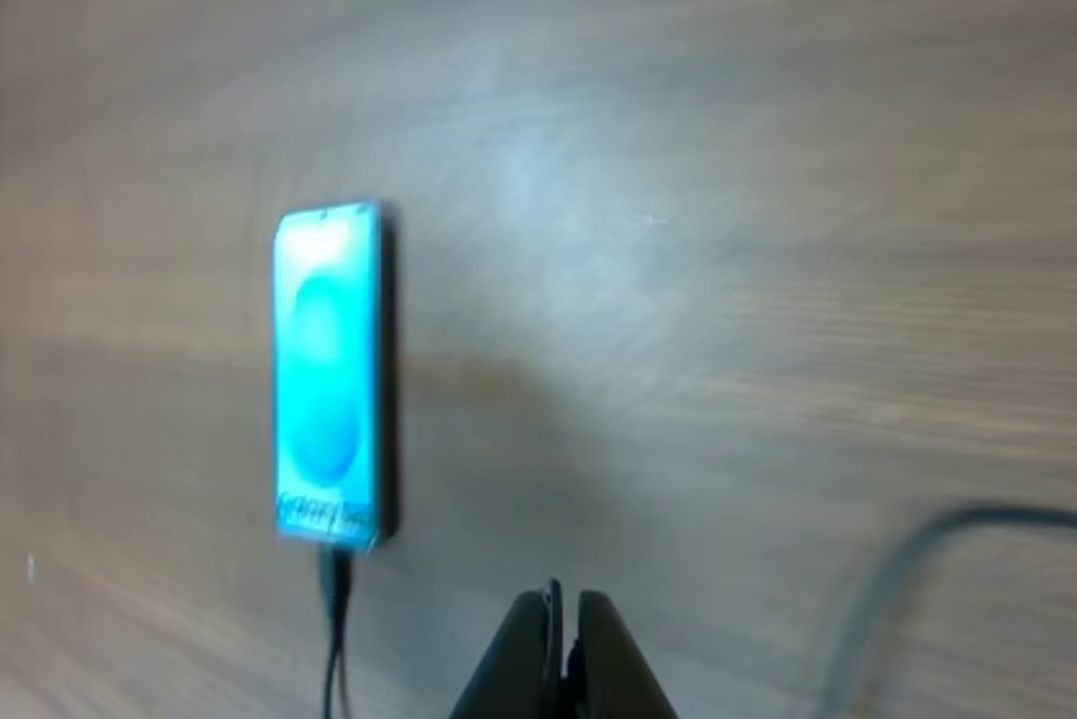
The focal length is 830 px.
What's the real length of the phone, longest dimension? Give it in centimeters. Leave out the unit.
15
From the camera, how far is the phone? Give it in centimeters. Leave out the unit.
36
